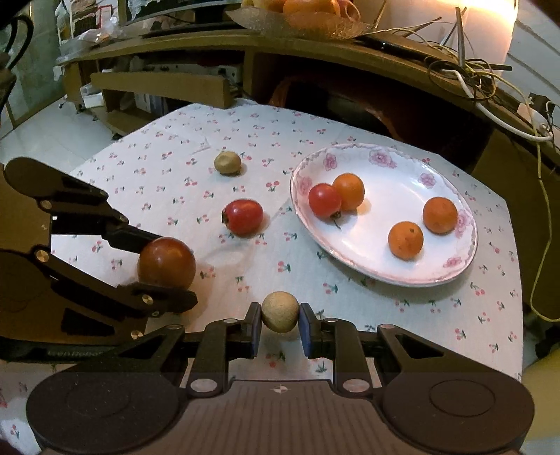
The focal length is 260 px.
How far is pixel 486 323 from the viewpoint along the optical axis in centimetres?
16.6

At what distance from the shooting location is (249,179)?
271 millimetres

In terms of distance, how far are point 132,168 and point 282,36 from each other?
286 mm

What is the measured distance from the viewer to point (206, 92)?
38.7 centimetres

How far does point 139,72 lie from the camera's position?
1.474ft

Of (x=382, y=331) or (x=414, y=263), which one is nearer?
(x=382, y=331)

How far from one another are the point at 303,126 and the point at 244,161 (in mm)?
126

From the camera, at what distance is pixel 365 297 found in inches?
7.32

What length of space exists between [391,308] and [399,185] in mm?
147

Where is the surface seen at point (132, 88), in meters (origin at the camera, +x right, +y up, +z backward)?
(-0.385, 0.403, -0.493)

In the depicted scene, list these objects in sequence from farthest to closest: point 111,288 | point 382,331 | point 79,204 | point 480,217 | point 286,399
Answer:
1. point 480,217
2. point 79,204
3. point 111,288
4. point 382,331
5. point 286,399

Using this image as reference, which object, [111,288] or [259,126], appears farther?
[259,126]

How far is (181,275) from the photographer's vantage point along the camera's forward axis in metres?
0.153

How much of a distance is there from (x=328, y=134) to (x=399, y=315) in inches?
10.50

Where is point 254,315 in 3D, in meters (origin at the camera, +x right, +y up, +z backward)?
(-0.013, -0.032, -0.115)

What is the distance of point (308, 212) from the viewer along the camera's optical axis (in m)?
0.210

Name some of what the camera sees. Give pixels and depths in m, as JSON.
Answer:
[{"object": "small beige ball-shaped fruit", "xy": [280, 311], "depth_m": 0.128}]

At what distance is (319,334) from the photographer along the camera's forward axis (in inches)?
3.81
